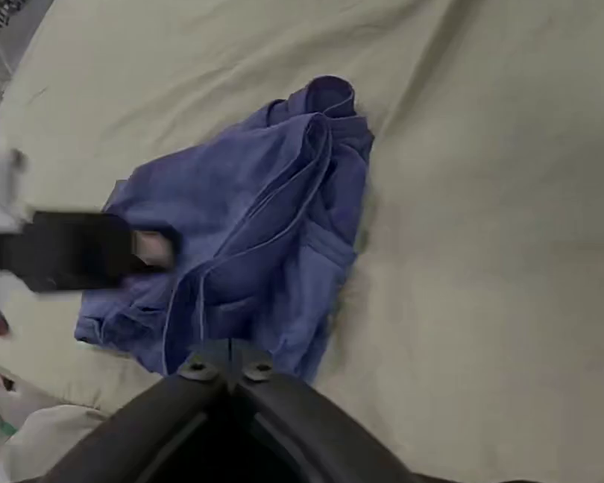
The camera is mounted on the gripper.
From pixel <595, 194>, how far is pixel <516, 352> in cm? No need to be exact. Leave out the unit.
10
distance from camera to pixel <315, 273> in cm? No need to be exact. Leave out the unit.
28
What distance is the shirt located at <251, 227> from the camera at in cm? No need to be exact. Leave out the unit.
27
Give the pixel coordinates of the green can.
no green can in this image
